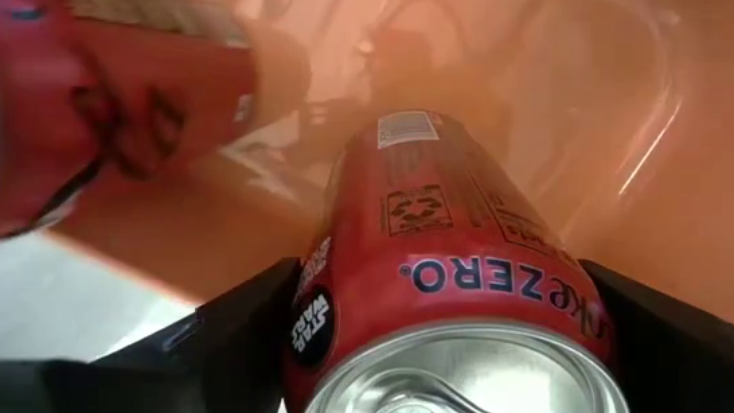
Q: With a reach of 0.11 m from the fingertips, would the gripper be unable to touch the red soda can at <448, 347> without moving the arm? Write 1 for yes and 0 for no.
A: 0
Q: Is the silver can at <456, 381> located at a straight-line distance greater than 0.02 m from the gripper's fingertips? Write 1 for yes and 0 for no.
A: 1
